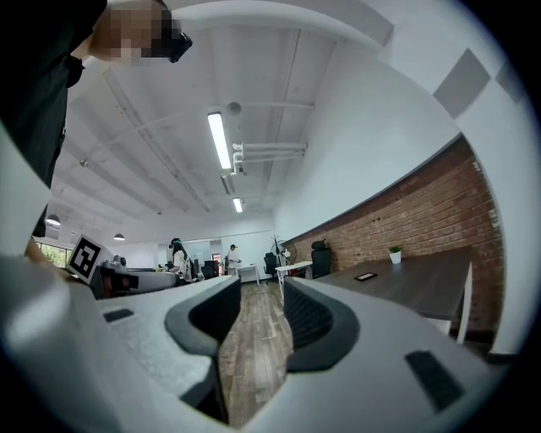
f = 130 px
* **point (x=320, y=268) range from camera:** 2.02m.
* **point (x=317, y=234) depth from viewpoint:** 2.53m.
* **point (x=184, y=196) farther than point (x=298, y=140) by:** 1.85m.
